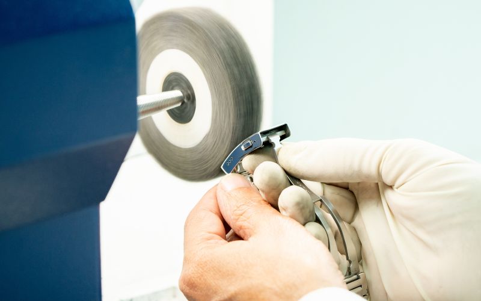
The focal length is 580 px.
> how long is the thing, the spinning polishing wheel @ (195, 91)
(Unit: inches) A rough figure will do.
approximately 6 inches
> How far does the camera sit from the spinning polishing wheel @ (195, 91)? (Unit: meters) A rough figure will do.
approximately 0.50 meters
